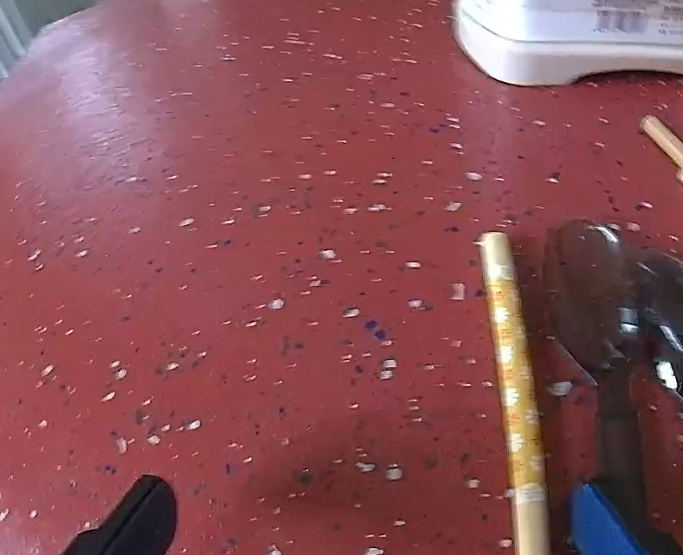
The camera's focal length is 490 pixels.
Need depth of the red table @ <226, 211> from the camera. 7.3 inches
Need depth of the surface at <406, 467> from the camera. 4.6 inches
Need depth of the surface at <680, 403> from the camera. 4.4 inches
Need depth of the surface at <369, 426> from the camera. 5.0 inches
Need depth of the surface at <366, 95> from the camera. 8.5 inches
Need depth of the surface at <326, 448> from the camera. 4.9 inches
